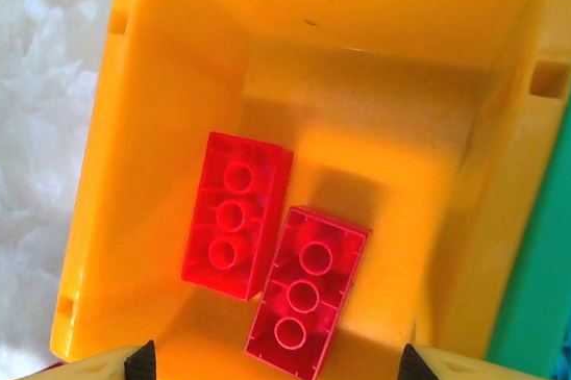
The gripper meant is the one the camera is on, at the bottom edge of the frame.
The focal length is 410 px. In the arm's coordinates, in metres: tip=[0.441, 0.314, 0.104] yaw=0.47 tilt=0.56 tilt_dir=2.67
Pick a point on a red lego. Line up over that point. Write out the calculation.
Red lego: at (321, 248)
Where the gripper would land: (335, 305)
Gap right in the picture: about -0.007 m
Gap up in the picture: about 0.021 m
Picture right, in the arm's axes = (cos(yaw), sin(yaw)) = (cos(0.47), sin(0.47)) = (0.892, 0.453)
Picture up, in the arm's axes = (-sin(yaw), cos(yaw)) = (-0.453, 0.892)
Move = gap right * picture right + gap up * picture up = -0.007 * (0.892, 0.453) + 0.021 * (-0.453, 0.892) = (-0.016, 0.016) m
Target = tip + move = (0.441, 0.314) + (-0.016, 0.016) = (0.425, 0.330) m
Distance to move = sqrt((-0.016)^2 + 0.016^2) = 0.023 m
Lined up to begin with (within 0.02 m)? 0.023 >= 0.02, so no
